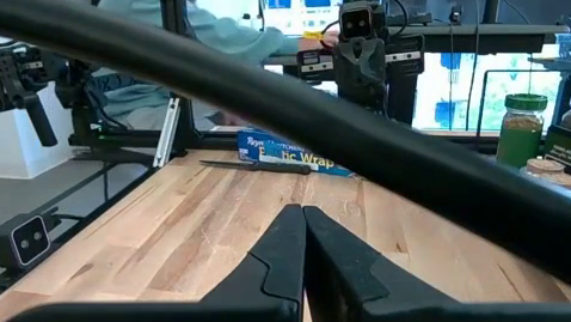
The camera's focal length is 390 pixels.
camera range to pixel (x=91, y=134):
84.6 cm
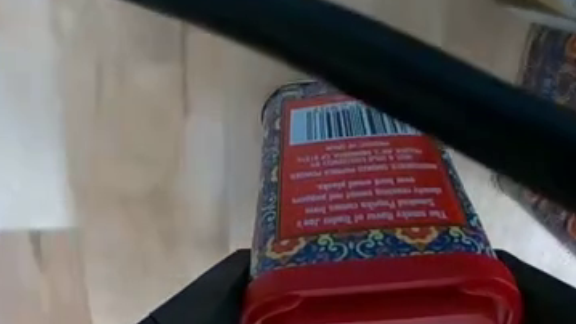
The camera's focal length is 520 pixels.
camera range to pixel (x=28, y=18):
18.3 cm
